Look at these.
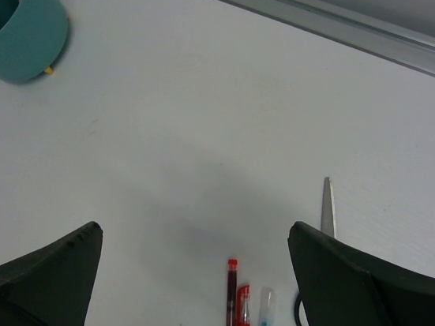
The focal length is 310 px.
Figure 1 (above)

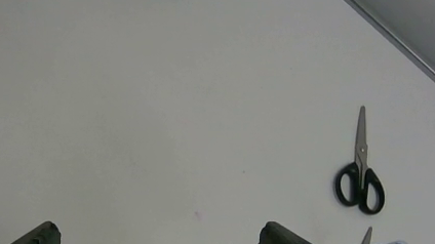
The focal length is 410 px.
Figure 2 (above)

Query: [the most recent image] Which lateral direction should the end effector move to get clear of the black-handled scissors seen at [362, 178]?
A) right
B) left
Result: B
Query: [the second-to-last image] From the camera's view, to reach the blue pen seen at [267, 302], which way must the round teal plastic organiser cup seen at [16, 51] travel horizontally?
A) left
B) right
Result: B
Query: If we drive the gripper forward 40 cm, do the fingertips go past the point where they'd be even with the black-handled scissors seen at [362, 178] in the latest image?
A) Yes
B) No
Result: A
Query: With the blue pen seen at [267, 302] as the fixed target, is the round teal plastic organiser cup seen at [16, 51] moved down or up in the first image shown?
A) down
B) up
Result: A
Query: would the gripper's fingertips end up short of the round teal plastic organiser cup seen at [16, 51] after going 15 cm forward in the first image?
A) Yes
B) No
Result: A
